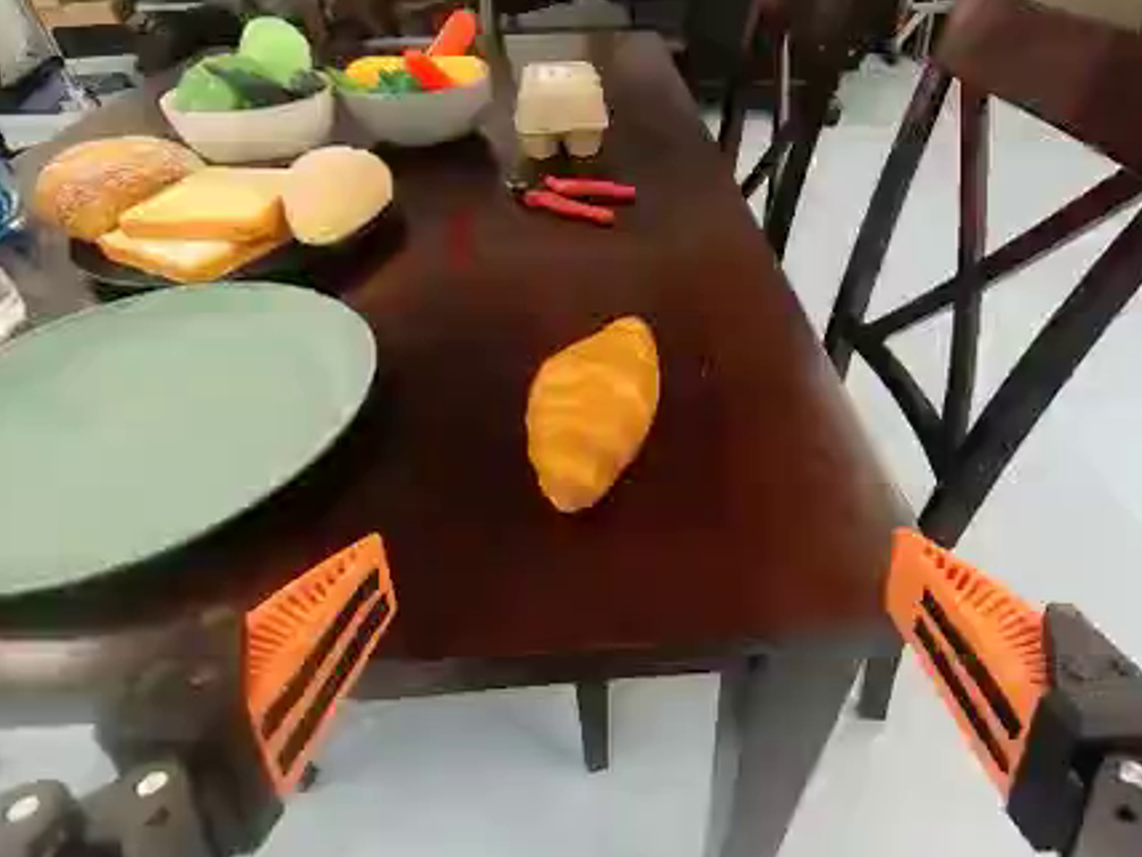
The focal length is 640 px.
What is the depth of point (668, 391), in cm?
37.6
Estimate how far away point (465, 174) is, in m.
0.632
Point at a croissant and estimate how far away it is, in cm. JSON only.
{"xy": [599, 385], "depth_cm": 31.6}
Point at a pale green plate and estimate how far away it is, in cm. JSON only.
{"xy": [137, 423], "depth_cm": 33.8}
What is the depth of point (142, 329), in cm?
39.4
